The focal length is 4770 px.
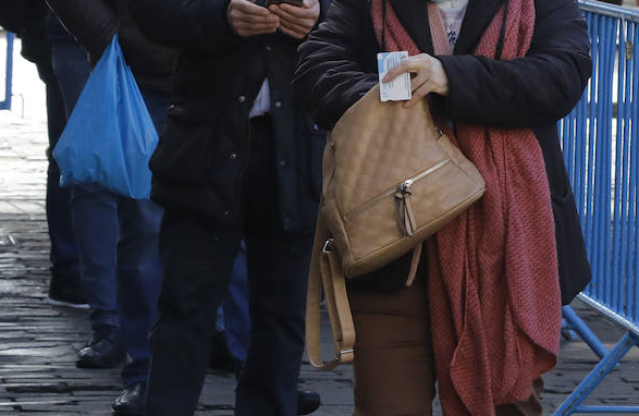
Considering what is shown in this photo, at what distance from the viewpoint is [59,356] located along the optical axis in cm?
1526

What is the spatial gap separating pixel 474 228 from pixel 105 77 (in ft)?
13.1

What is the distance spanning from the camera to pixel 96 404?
14.0 metres

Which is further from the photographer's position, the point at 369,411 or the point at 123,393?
the point at 123,393

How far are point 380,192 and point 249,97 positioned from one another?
7.19ft

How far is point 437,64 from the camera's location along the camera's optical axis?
930 cm

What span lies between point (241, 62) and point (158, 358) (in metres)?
0.82

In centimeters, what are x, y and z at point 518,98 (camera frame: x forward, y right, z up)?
(935, 39, 21)

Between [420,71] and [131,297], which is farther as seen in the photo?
[131,297]

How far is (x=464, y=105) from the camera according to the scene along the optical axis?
30.5 feet

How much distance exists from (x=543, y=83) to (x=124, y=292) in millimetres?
4311

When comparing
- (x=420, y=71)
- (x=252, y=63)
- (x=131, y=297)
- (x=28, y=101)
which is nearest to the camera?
(x=420, y=71)

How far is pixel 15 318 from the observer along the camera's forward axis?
16455 millimetres

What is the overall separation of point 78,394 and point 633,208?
6.60 ft

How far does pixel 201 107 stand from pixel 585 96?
2.87 meters

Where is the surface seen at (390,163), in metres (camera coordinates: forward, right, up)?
(9.34, 0.14, 0.09)

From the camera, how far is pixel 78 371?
14850mm

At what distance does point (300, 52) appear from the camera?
1005cm

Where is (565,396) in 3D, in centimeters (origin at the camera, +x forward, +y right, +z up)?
(1454, 75, -58)

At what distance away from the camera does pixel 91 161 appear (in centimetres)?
1325

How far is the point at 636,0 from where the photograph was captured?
4680 cm

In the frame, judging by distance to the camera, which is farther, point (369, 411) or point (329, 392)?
point (329, 392)

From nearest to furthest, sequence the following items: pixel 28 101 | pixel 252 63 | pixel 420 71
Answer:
pixel 420 71, pixel 252 63, pixel 28 101
